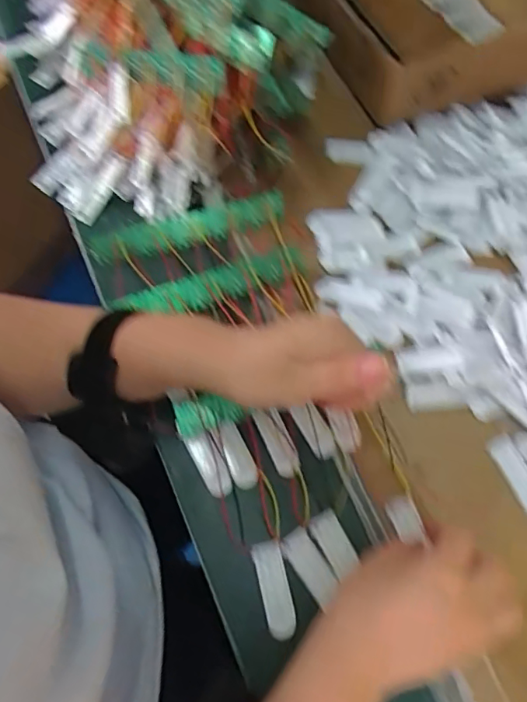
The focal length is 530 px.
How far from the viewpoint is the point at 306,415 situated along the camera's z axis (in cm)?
42.2

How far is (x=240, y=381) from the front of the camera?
0.327 meters

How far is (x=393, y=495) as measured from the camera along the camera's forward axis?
1.327 feet

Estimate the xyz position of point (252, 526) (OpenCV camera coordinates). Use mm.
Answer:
(-8, 131, 397)

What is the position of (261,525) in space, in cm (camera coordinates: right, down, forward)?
(-0.1, 13.1, 39.7)

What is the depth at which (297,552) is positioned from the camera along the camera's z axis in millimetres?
390

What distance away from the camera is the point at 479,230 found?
500 millimetres

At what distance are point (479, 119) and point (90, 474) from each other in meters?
0.511

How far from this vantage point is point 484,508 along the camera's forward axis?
1.325 feet

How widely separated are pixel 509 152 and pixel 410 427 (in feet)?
0.958

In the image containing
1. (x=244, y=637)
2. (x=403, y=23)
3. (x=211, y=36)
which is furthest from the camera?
(x=403, y=23)

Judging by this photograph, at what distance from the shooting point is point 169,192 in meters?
0.494

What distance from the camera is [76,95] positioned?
53.7cm

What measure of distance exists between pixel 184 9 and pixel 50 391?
339 millimetres

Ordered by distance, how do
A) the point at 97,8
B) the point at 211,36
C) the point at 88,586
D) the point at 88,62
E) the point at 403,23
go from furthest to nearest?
1. the point at 403,23
2. the point at 97,8
3. the point at 88,62
4. the point at 211,36
5. the point at 88,586

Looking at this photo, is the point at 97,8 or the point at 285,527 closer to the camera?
the point at 285,527

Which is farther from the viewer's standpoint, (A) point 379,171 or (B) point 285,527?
(A) point 379,171

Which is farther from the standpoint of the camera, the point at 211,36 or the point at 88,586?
the point at 211,36

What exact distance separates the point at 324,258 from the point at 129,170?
0.653 ft

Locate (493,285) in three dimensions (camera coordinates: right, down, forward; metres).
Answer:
(0.205, -0.059, 0.472)

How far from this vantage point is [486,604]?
1.071 feet

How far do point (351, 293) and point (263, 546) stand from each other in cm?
22.4

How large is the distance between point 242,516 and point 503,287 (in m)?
0.299
